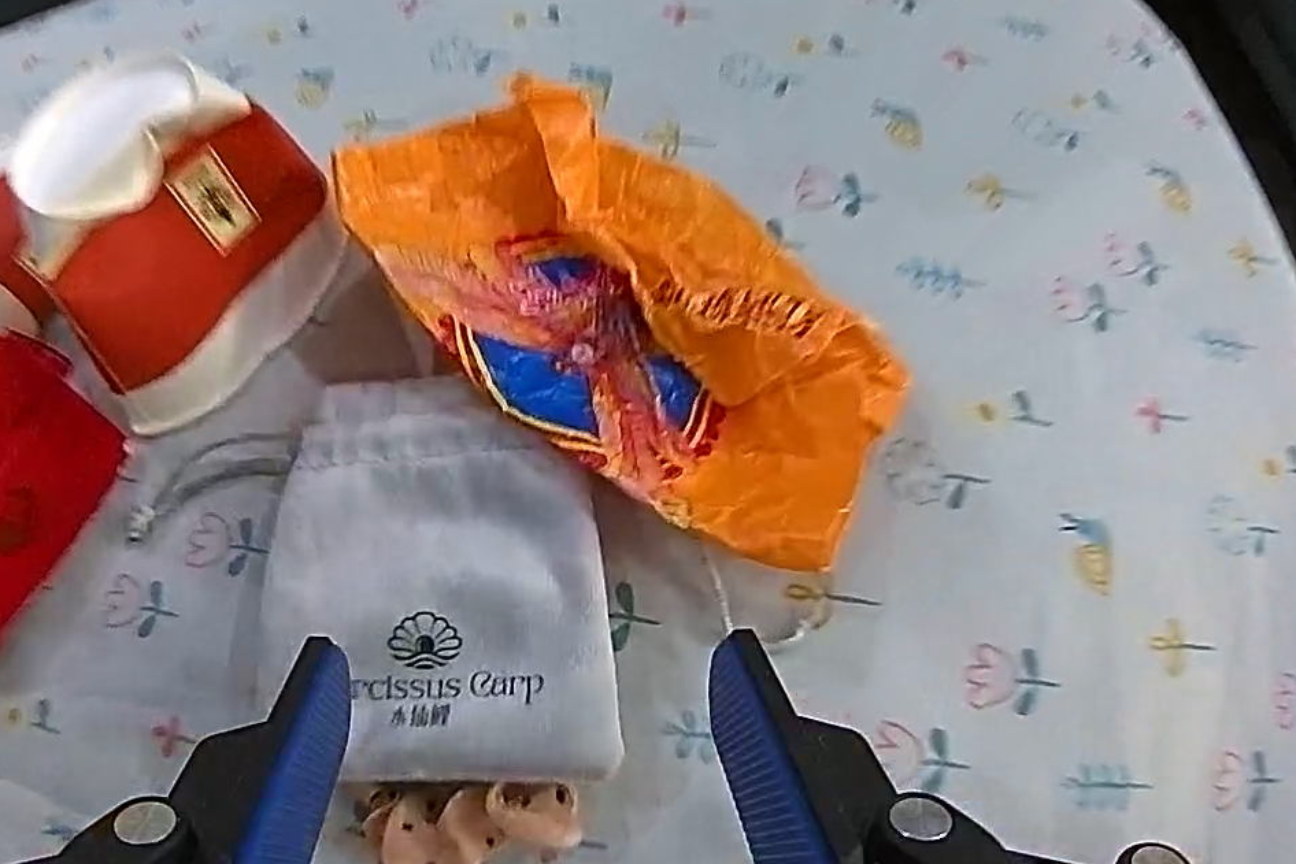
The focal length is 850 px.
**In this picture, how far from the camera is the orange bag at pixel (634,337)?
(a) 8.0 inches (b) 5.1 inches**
(a) 8.0 inches

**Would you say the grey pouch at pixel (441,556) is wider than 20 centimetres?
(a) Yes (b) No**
(b) No

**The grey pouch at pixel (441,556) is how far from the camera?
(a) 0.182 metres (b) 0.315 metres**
(a) 0.182 metres

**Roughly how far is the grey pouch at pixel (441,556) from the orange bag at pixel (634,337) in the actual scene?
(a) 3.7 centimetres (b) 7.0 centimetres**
(b) 7.0 centimetres

